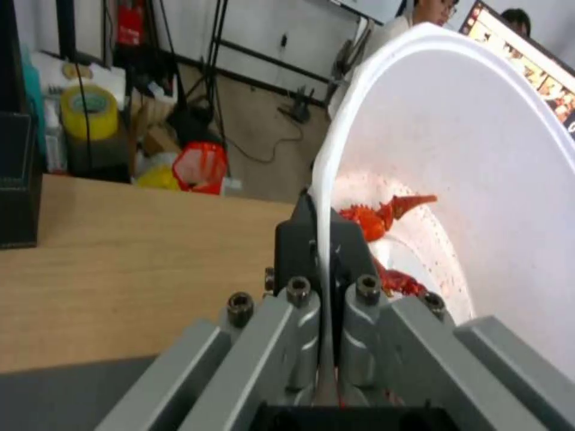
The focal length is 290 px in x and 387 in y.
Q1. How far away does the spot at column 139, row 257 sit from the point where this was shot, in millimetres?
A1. The spot at column 139, row 257 sits about 482 mm away.

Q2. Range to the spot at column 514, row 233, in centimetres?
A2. I'd estimate 21.4 cm.

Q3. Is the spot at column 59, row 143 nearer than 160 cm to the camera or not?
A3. yes

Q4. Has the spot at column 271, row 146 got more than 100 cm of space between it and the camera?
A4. yes

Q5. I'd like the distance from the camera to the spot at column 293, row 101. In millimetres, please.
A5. 3232 mm from the camera.

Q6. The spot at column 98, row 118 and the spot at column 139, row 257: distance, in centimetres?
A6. Straight line: 41.2 cm.

